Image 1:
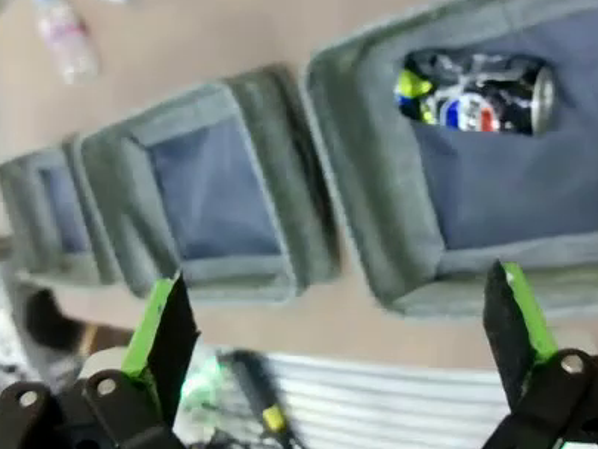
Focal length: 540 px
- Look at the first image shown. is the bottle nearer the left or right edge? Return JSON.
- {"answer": "left"}
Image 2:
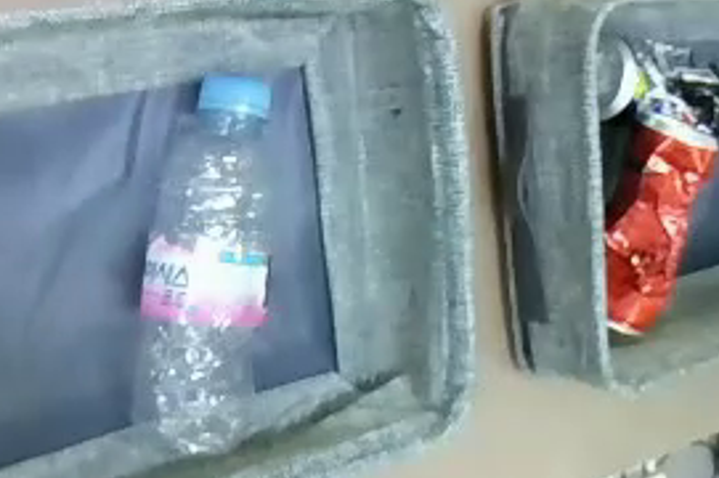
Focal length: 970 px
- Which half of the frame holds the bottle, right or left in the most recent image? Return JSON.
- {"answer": "left"}
